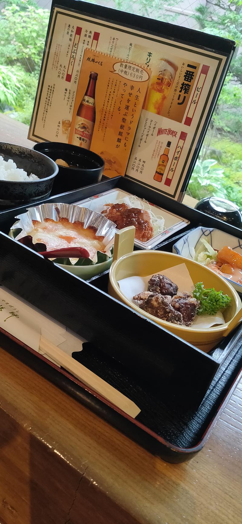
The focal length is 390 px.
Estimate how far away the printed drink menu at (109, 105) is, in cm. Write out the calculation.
Opposite edges: (133, 62), (103, 174)
Physical size ≈ 18.1 cm
Size in pixels = √((133 − 103)² + (174 − 62)²) = 116 px
Depth = focal length × physical size ÷ size in pixels = 390 × 18.1 ÷ 116 = 60.9 cm
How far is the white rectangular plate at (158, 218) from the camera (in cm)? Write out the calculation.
Opposite edges: (76, 203), (189, 222)
Physical size ≈ 16.1 cm
Size in pixels = √((189 − 76)² + (222 − 203)²) = 115 px
Depth = focal length × physical size ÷ size in pixels = 390 × 16.1 ÷ 115 = 54.6 cm
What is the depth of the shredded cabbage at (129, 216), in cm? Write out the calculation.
Opposite edges: (107, 203), (147, 241)
Physical size ≈ 7.9 cm
Size in pixels = √((147 − 107)² + (241 − 203)²) = 55 px
Depth = focal length × physical size ÷ size in pixels = 390 × 7.9 ÷ 55 = 56.0 cm
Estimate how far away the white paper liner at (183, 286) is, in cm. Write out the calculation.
Opposite edges: (120, 279), (223, 324)
Physical size ≈ 11.5 cm
Size in pixels = √((223 − 120)² + (324 − 279)²) = 112 px
Depth = focal length × physical size ÷ size in pixels = 390 × 11.5 ÷ 112 = 40.0 cm
